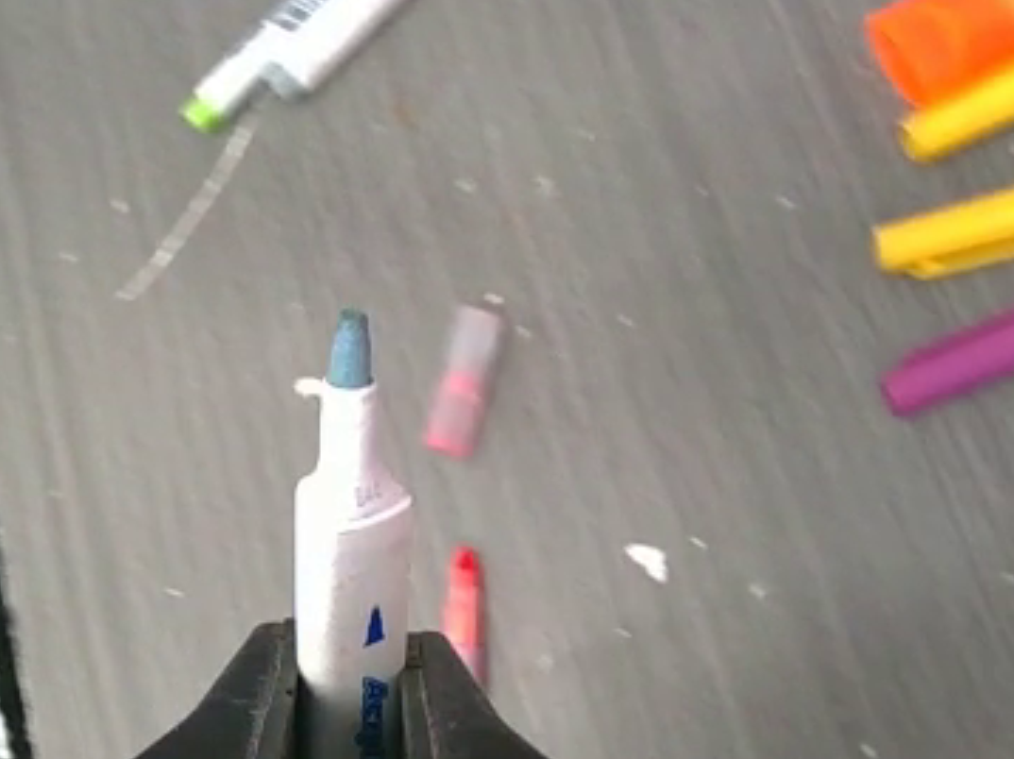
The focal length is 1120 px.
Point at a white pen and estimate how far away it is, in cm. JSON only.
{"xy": [355, 514], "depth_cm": 11.6}
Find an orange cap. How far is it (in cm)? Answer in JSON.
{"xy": [978, 18], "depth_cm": 25.7}
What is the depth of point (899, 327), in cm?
26.8
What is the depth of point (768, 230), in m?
0.28
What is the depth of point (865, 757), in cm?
26.0
